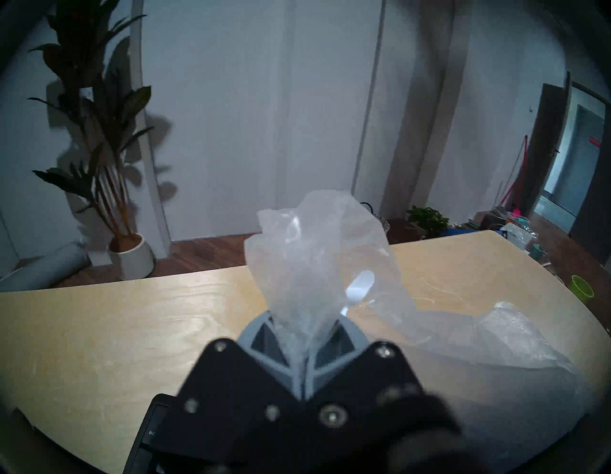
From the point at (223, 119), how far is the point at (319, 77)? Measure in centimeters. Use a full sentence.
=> The Euclidean distance from the point at (223, 119) to the point at (319, 77) measures 60.6 cm.
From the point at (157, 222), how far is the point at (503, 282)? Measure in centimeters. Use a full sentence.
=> The Euclidean distance from the point at (157, 222) to the point at (503, 282) measures 160.5 cm.
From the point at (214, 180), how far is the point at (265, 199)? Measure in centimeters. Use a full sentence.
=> The Euclidean distance from the point at (214, 180) to the point at (265, 199) measures 37.3 cm.
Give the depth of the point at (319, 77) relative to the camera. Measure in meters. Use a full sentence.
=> In this image, the depth of the point at (319, 77) is roughly 1.188 m.
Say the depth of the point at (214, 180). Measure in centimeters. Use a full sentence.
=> The estimated depth of the point at (214, 180) from the camera is 150.5 cm.
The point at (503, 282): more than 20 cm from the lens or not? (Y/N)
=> Y
